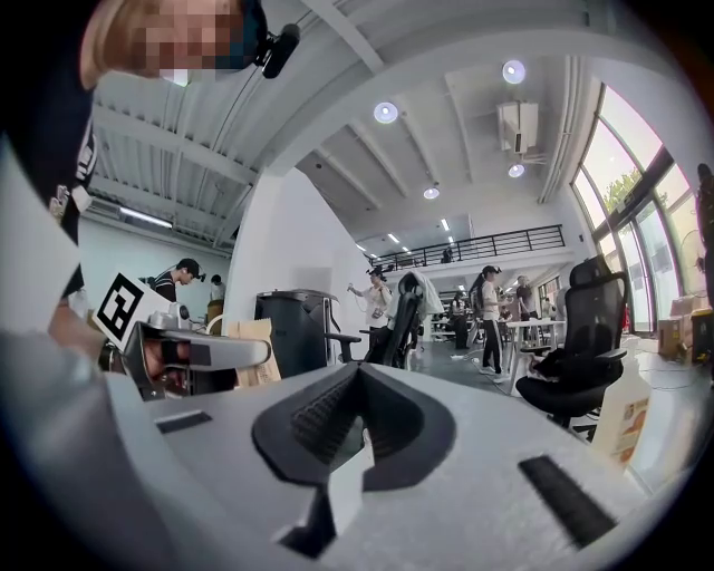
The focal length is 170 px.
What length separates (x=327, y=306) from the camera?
1.46 meters

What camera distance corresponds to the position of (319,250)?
308.9 centimetres

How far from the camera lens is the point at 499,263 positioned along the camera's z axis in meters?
4.03

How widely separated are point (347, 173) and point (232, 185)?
4.31 m

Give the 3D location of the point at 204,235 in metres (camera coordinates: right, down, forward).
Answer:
(-3.737, -1.106, 3.148)

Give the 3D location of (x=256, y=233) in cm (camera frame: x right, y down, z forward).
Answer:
(-96.6, -44.9, 140.3)

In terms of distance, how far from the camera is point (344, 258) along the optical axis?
2569 mm

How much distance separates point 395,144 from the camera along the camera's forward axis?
4288 millimetres

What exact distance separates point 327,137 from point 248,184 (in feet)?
4.07

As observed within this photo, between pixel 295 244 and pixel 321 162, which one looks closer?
pixel 295 244

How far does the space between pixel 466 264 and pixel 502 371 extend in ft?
11.76

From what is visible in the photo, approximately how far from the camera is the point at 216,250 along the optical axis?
3.39m

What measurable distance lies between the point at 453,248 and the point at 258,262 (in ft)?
18.46

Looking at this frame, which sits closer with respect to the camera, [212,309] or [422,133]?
[212,309]

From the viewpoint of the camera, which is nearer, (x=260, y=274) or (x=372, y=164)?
(x=260, y=274)

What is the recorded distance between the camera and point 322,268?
308.1 cm

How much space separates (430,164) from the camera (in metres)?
4.58

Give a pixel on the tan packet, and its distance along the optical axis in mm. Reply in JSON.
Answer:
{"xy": [260, 373], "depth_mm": 143}
